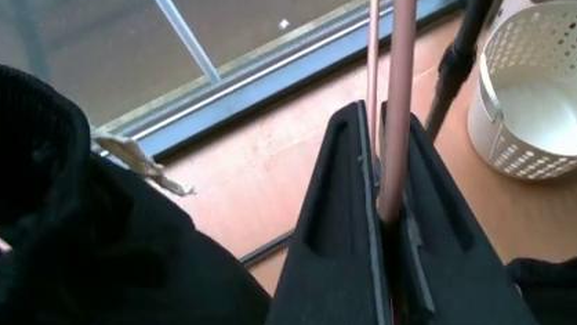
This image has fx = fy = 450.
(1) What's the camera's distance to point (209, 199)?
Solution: Looks like 49.1 in.
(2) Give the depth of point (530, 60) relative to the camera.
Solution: Point (530, 60) sits about 45.0 in away.
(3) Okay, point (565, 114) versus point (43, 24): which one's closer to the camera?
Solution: The closer one is point (43, 24).
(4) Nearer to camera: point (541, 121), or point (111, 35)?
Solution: Going with point (111, 35).
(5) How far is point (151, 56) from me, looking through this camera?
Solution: 40.4 in from the camera.
